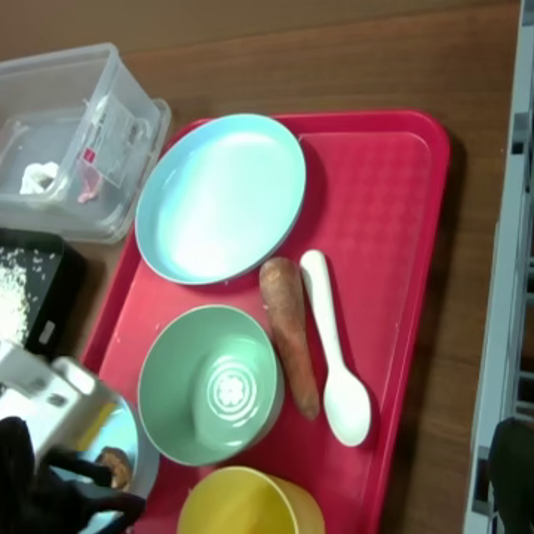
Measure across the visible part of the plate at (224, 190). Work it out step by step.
Real size ~ 18.4 cm
Opposite edges: (153, 268), (289, 132)
Size in pixels = sqrt((289 - 153)**2 + (268 - 132)**2) = 192 px
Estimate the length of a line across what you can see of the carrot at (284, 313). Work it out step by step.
Real size ~ 12.0 cm
Opposite edges: (276, 257), (299, 411)
Size in pixels = sqrt((299 - 276)**2 + (411 - 257)**2) = 156 px
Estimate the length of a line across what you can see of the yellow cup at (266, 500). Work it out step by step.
Real size ~ 8.2 cm
Opposite edges: (187, 500), (313, 500)
Size in pixels = 313 - 187 = 126 px
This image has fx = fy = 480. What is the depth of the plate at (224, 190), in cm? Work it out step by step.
Depth = focal length * real size / size in pixels = 480 * 18.4 / 192 = 46.0 cm
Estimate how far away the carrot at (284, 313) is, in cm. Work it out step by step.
Depth = focal length * real size / size in pixels = 480 * 12.0 / 156 = 36.9 cm
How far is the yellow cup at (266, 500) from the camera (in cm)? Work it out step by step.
Depth = focal length * real size / size in pixels = 480 * 8.2 / 126 = 31.2 cm
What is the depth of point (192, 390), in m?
0.407
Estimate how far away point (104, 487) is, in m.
0.290
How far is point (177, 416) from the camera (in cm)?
39.1
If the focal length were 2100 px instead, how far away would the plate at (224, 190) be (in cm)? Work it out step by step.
Depth = focal length * real size / size in pixels = 2100 * 18.4 / 192 = 201.2 cm
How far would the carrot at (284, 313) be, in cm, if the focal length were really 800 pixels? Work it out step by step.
Depth = focal length * real size / size in pixels = 800 * 12.0 / 156 = 61.5 cm
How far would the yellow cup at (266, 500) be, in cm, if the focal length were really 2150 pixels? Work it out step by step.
Depth = focal length * real size / size in pixels = 2150 * 8.2 / 126 = 139.9 cm
